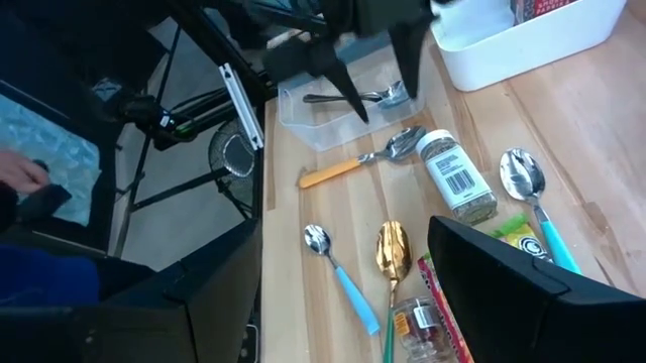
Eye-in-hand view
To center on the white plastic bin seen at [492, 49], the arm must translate right.
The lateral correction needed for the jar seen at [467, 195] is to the right.
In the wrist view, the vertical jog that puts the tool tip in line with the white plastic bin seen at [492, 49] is 6 cm up.
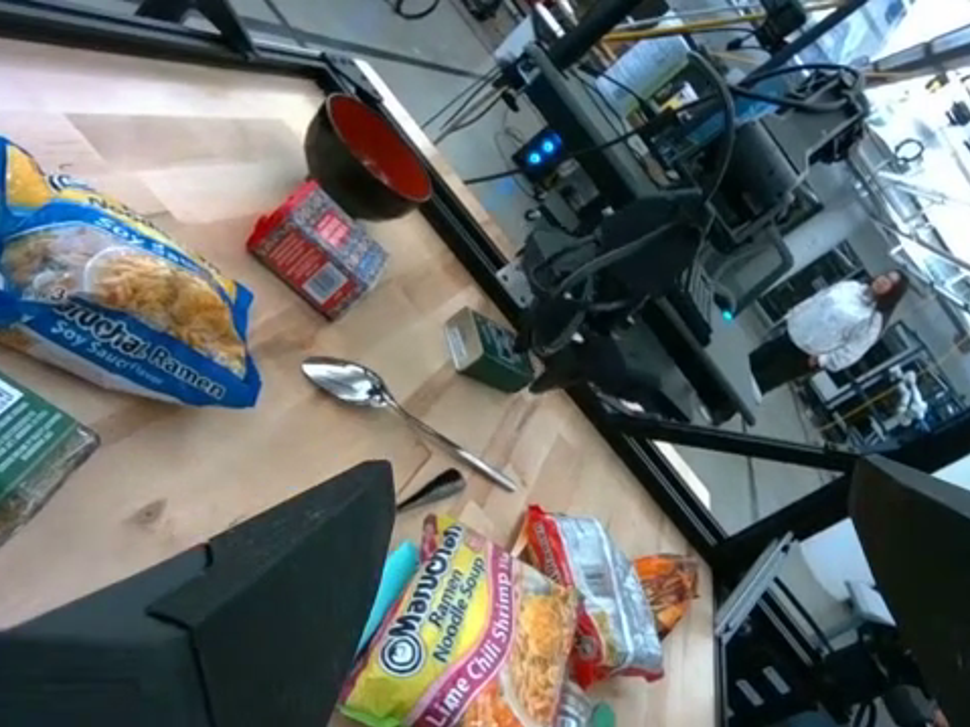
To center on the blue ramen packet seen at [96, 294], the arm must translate left.
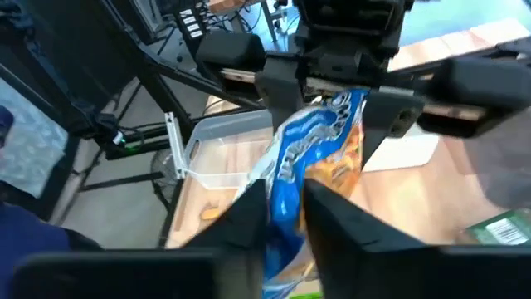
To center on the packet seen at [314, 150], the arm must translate right.
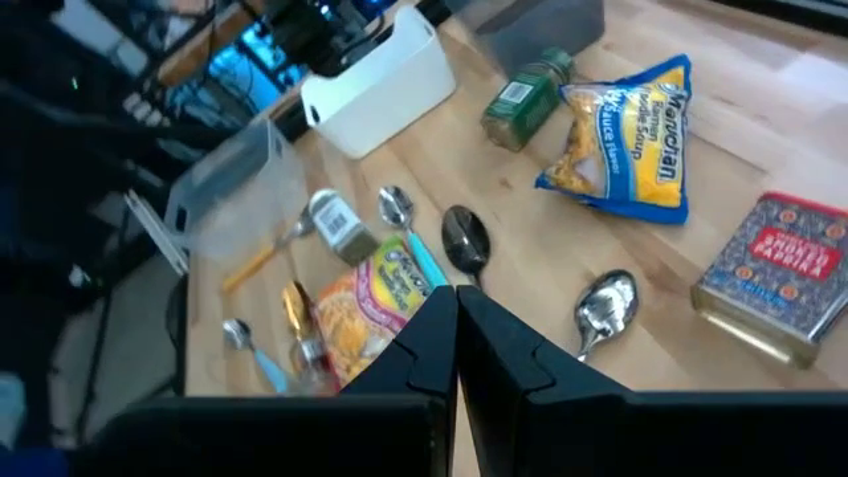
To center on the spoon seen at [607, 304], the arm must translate right.
